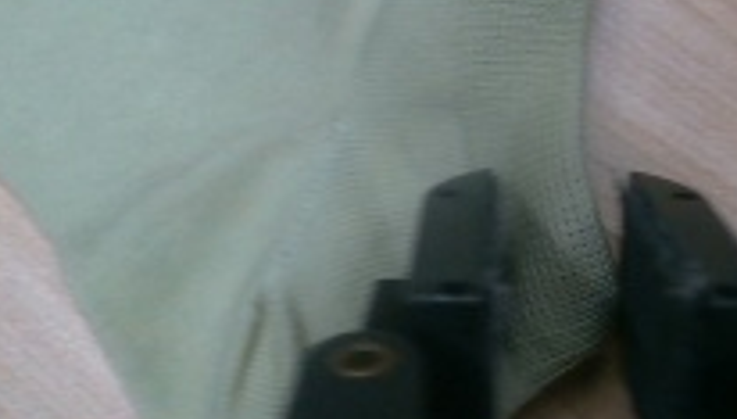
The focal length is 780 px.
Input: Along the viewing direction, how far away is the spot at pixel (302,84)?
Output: approximately 12.3 centimeters
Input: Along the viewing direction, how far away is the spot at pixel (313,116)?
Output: approximately 12.1 centimeters
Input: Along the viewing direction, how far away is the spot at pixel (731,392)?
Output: approximately 7.0 centimeters
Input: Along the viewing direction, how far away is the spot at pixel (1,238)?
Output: approximately 12.7 centimeters
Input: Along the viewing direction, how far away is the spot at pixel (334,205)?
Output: approximately 10.0 centimeters
